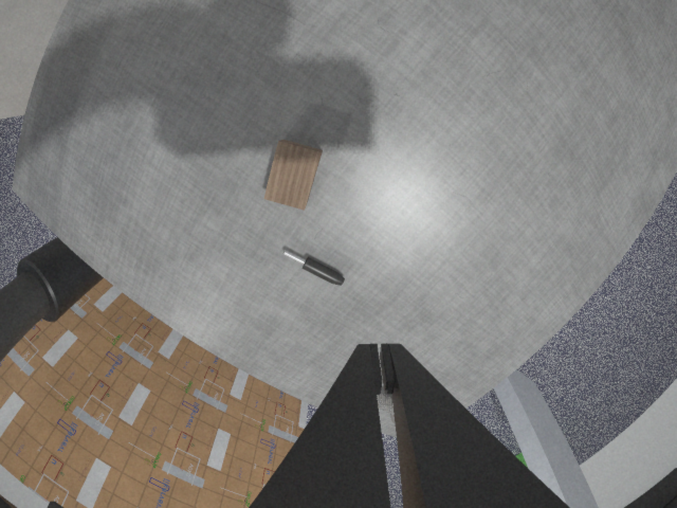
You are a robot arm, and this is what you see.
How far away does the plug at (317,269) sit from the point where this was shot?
That's 0.220 m.

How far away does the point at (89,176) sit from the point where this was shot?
That's 0.195 m.

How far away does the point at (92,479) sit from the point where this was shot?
That's 0.247 m.

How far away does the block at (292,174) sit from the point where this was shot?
That's 0.183 m.

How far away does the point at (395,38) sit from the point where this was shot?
That's 0.159 m.

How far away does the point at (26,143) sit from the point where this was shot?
That's 0.174 m.

